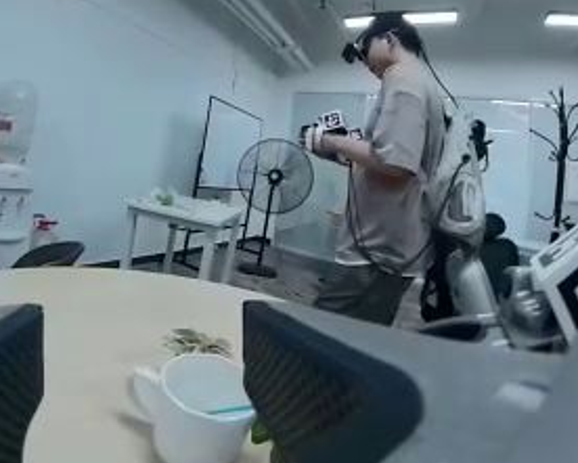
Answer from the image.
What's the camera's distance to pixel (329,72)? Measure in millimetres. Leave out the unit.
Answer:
4586
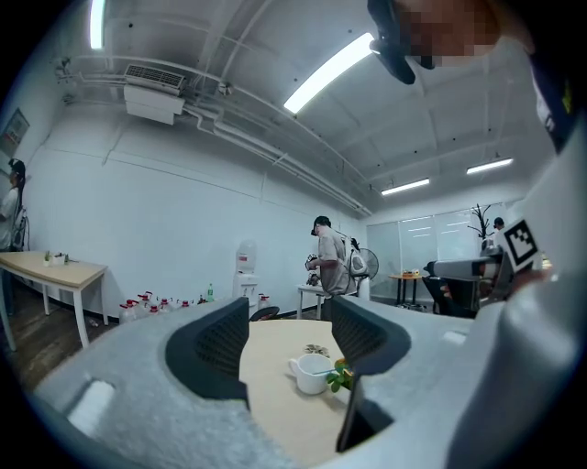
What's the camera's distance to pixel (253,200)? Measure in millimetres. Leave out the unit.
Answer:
2288
